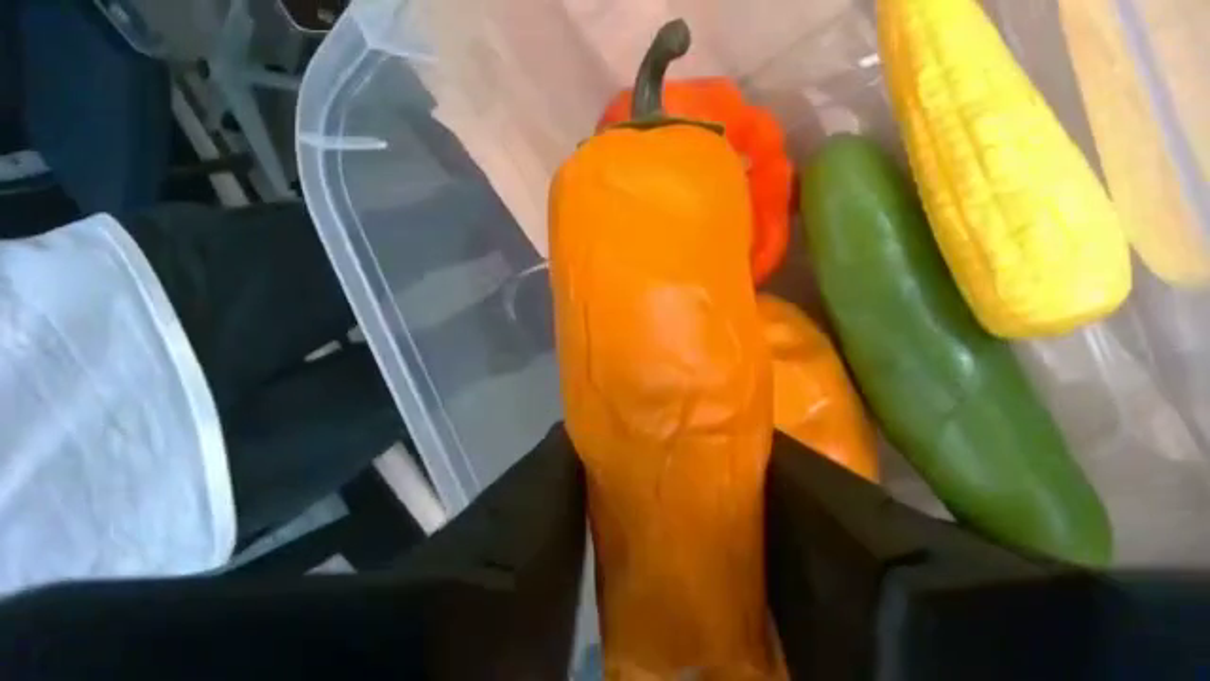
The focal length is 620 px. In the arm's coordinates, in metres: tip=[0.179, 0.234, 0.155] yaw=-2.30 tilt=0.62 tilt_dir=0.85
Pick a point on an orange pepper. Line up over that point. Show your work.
Orange pepper: at (662, 360)
Spot straight below the gripper: (893, 268)
Gap right in the image ≈ 0.008 m, ignoring height (the point only appears left of the landing spot because of the viewpoint)
Gap up in the image ≈ 0.024 m, ignoring height (the point only appears below the landing spot because of the viewpoint)
Image right, in the arm's axes = (cos(yaw), sin(yaw)) = (cos(-2.30), sin(-2.30)) = (-0.666, -0.746)
Image up, in the arm's axes = (-sin(yaw), cos(yaw)) = (0.746, -0.666)
Move = gap right · image right + gap up · image up = 0.008 · (-0.666, -0.746) + 0.024 · (0.746, -0.666) = (0.013, -0.022) m
Target = tip + move = (0.179, 0.234) + (0.013, -0.022) = (0.192, 0.212) m
Length of the move = √(0.013² + (-0.022)²) = 0.026 m
Lined up to begin with (within 0.02 m)? 0.026 ≥ 0.02, so no
